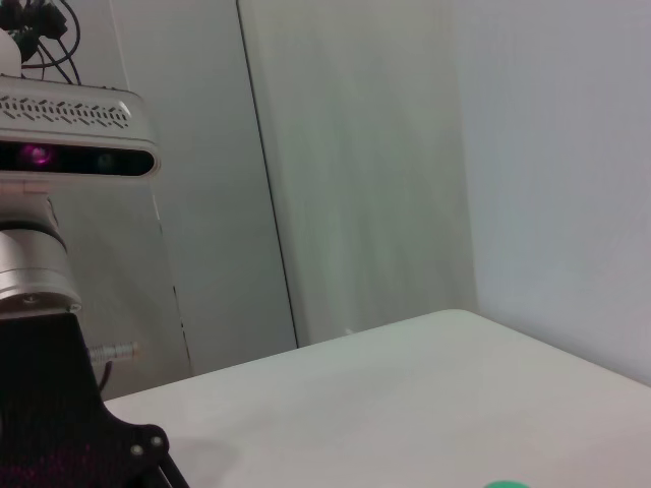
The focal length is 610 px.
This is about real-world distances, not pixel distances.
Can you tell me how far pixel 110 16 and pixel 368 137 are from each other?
827 millimetres

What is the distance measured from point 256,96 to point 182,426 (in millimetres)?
1151

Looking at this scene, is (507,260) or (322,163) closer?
(507,260)

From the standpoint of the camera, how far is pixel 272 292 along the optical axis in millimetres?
1813

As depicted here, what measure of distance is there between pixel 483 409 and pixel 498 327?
0.229 metres

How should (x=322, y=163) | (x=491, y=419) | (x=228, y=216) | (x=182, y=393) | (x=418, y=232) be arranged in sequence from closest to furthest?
(x=491, y=419) → (x=182, y=393) → (x=418, y=232) → (x=322, y=163) → (x=228, y=216)

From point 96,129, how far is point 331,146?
1.018 meters

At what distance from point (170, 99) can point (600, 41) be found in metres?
1.264

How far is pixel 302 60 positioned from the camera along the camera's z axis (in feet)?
4.310

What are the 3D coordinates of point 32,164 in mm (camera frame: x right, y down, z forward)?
(-133, -36, 275)

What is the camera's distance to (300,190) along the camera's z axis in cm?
150.5

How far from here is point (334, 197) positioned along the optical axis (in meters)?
1.329

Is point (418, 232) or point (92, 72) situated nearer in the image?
point (418, 232)

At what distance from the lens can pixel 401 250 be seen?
1.114 metres

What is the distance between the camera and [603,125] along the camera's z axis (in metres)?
0.572

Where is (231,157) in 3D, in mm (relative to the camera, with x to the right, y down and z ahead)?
(-278, -244, 1694)

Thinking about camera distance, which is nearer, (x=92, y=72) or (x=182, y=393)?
(x=182, y=393)

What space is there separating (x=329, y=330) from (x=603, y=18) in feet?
3.662

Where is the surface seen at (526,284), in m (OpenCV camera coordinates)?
(0.229, 0.046, 0.732)

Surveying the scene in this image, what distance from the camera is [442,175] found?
3.076 feet

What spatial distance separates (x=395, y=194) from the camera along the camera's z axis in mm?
1086

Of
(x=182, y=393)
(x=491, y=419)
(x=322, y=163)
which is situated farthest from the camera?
(x=322, y=163)

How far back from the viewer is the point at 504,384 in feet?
2.034
